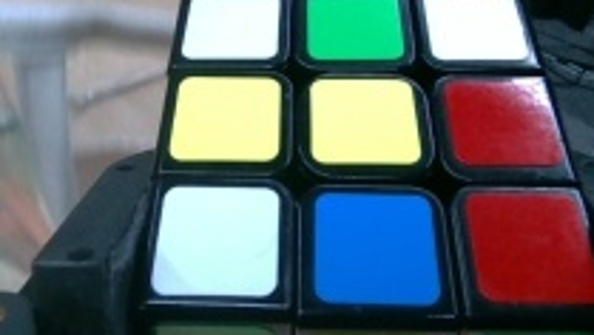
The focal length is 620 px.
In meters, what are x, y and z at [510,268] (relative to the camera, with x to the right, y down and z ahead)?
(0.026, 0.012, 0.076)

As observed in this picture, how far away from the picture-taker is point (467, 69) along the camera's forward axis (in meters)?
0.093

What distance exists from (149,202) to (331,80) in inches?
1.25

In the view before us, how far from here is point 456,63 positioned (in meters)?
0.093

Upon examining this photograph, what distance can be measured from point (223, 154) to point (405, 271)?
2.9cm

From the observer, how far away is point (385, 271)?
0.076 meters

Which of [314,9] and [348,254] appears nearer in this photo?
[348,254]

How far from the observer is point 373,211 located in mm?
80

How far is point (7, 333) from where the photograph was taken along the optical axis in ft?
0.208

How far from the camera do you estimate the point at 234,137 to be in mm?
86

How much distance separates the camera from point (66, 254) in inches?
2.73

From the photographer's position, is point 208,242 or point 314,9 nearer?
point 208,242

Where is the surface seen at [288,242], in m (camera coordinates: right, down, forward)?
(-0.001, 0.009, 0.078)

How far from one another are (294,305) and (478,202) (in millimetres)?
28

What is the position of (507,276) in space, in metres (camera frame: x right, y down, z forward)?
(0.026, 0.013, 0.076)

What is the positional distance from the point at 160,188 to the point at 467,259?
4.0 cm

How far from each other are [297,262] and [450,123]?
30 mm

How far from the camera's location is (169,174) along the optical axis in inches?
3.29

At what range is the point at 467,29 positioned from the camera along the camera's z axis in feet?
0.320
